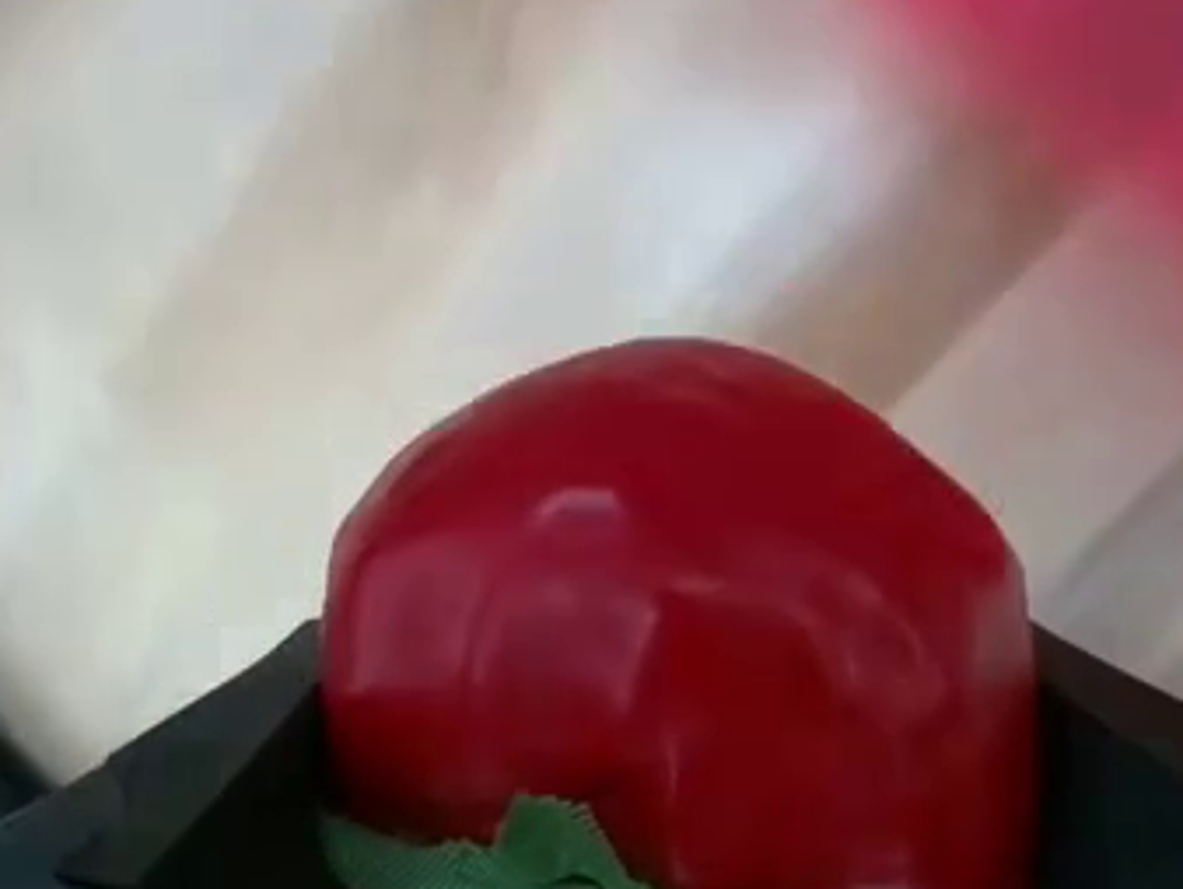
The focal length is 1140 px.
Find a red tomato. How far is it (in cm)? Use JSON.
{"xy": [677, 624], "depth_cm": 7.6}
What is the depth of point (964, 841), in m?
0.08
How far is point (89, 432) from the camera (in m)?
0.26
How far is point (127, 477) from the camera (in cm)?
25.6
